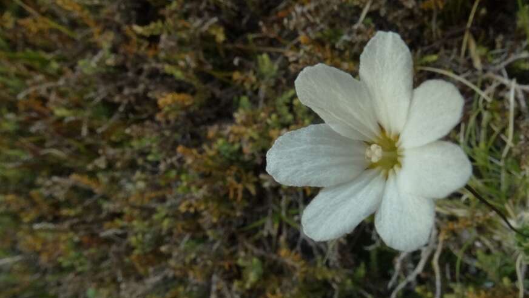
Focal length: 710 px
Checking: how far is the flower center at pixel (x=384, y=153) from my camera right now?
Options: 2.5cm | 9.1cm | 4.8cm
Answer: 9.1cm
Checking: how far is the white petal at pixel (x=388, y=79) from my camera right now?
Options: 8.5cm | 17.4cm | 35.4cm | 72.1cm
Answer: 8.5cm
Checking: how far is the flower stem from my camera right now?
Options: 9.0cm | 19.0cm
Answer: 9.0cm
